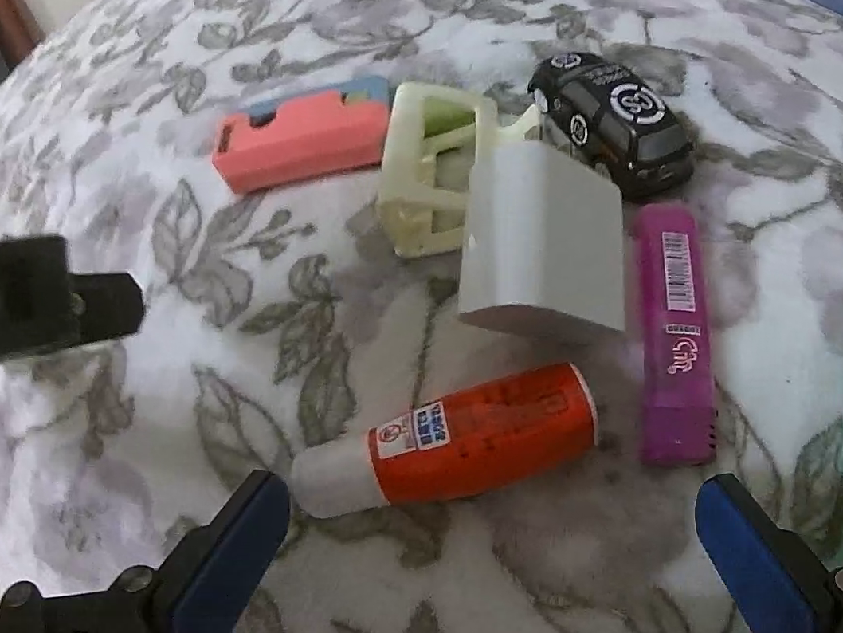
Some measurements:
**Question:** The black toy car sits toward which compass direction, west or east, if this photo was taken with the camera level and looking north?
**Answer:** east

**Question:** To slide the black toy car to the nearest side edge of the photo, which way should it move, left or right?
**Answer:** right

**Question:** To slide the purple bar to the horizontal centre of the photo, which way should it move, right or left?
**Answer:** left

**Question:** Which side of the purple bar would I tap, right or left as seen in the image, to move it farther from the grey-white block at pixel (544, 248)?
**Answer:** left

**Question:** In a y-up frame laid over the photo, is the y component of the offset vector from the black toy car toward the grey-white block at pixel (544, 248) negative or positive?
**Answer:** negative

